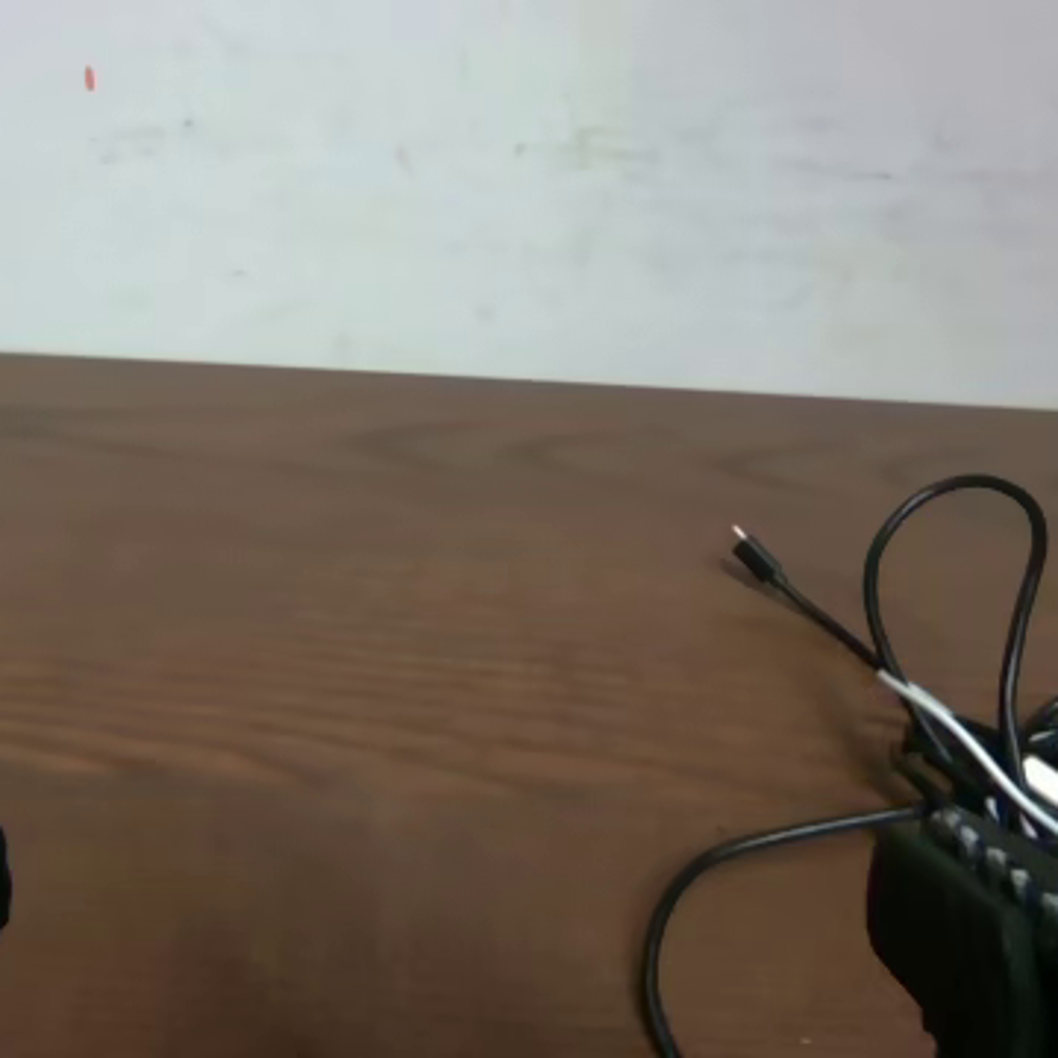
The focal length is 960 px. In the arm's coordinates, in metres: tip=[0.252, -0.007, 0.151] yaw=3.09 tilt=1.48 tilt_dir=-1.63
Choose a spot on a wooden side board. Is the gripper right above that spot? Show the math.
Wooden side board: pixel (298, 630)
Spot straight below the gripper: below the picture
Error right in the picture ≈ -0.049 m
Error up in the picture ≈ 0.246 m
Picture right, in the arm's axes = (cos(yaw), sin(yaw)) = (cos(3.09), sin(3.09)) = (-0.999, 0.052)
Picture up, in the arm's axes = (-sin(yaw), cos(yaw)) = (-0.052, -0.999)
Move = error right × picture right + error up × picture up = -0.049 × (-0.999, 0.052) + 0.246 × (-0.052, -0.999) = (0.036, -0.248) m
Target = tip + move = (0.252, -0.007) + (0.036, -0.248) = (0.288, -0.255) m
Length of the move = √(0.036² + (-0.248)²) = 0.251 m
Lined up (within 0.02 m)? 0.251 ≥ 0.02, so no
